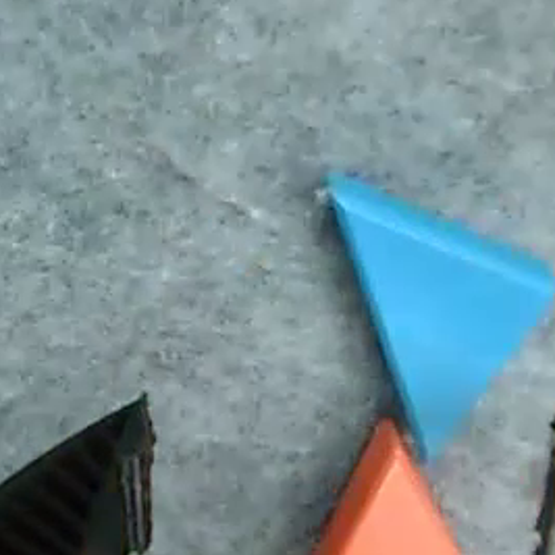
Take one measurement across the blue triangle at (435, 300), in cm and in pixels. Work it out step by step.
Real span ≈ 2.4 cm
Endpoints: (372, 322), (541, 264)
Apparent span = √((541 − 372)² + (322 − 264)²) = 179 px
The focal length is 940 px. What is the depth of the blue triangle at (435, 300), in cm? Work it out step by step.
Depth = focal length × real span ÷ apparent span = 940 × 2.4 ÷ 179 = 12.6 cm
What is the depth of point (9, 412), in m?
0.148
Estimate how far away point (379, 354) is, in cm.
14.1
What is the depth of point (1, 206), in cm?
13.3
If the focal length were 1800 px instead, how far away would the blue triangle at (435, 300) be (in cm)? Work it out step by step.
Depth = focal length × real span ÷ apparent span = 1800 × 2.4 ÷ 179 = 24.1 cm
